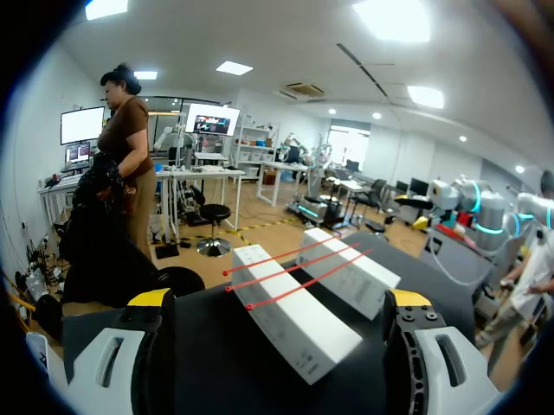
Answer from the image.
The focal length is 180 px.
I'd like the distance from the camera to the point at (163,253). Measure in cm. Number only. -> 148.9
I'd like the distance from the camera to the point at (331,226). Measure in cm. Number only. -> 286.3
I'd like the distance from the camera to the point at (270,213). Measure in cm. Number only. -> 298.1
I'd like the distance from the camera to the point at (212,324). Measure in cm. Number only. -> 28.4
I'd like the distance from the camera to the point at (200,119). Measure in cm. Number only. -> 173.0
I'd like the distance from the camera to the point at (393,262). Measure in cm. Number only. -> 61.6
